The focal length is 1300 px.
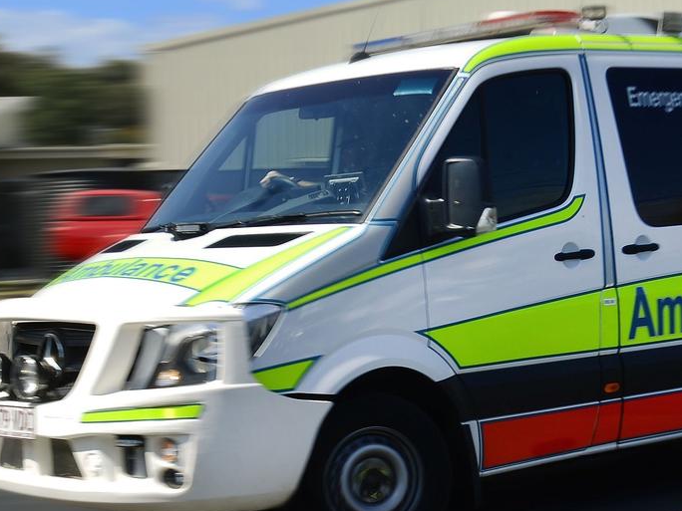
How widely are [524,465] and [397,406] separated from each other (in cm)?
84

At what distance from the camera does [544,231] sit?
607 cm

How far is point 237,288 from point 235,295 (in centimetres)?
5

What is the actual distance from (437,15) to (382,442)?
72.0ft

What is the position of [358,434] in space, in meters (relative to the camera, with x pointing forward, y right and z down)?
(5.51, 0.08, 0.76)

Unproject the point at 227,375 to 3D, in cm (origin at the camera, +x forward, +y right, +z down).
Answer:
(508, -44, 46)

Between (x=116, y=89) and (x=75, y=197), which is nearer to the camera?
(x=75, y=197)

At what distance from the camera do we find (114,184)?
77.5ft

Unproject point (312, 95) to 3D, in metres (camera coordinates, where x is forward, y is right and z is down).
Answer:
(6.62, -0.14, -0.82)

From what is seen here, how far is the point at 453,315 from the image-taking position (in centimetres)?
574

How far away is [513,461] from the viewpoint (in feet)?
19.7

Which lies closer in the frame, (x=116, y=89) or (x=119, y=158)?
(x=119, y=158)

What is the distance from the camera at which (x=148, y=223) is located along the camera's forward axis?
261 inches

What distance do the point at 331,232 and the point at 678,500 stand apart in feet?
8.57

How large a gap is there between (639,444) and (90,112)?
60493 millimetres

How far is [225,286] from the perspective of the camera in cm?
529

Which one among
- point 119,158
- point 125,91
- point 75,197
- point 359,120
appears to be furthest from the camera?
point 125,91

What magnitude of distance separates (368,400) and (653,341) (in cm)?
172

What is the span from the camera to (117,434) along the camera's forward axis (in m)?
5.18

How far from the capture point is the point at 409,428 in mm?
5639

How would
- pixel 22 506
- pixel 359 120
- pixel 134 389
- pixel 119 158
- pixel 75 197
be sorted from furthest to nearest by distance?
pixel 119 158
pixel 75 197
pixel 22 506
pixel 359 120
pixel 134 389

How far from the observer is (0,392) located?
19.1 ft
